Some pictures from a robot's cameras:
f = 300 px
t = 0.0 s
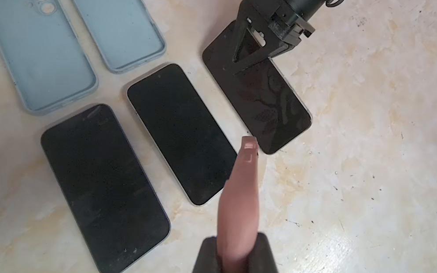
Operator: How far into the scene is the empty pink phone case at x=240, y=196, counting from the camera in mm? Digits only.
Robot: 91
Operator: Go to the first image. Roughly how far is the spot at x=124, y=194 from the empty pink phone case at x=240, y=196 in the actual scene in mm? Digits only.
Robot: 239
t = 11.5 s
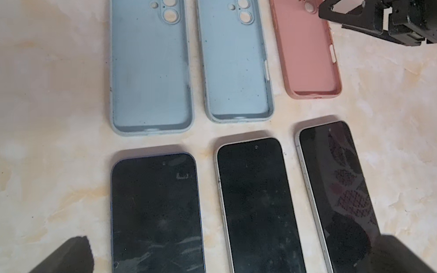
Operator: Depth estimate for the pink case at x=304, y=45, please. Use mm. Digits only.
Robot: 347
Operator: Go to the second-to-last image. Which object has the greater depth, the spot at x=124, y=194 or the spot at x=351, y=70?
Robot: spot at x=351, y=70
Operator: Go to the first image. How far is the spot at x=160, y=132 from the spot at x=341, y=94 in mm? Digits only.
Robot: 253
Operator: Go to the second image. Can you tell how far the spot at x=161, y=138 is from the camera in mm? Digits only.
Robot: 276
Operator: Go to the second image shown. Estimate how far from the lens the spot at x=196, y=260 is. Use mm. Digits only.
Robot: 261
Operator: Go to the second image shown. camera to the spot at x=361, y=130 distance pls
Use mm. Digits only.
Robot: 352
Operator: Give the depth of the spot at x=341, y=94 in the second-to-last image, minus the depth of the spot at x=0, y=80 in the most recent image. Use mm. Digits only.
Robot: 161
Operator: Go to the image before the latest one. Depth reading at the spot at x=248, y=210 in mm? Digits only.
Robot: 88
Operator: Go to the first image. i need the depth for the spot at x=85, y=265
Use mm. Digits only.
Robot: 293
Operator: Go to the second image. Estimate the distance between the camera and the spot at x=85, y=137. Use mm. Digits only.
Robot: 256
